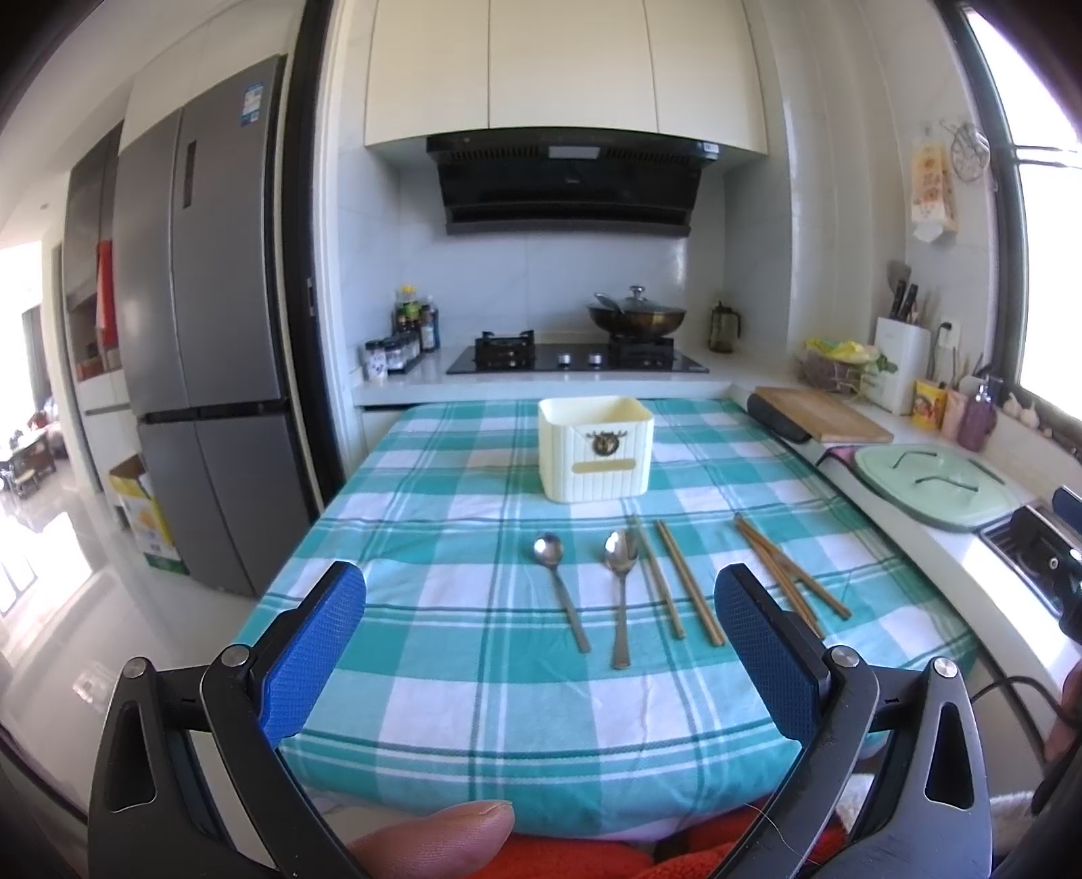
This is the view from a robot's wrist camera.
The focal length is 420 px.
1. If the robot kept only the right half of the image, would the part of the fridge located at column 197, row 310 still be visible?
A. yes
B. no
B
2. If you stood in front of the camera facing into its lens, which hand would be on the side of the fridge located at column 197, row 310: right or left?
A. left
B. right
B
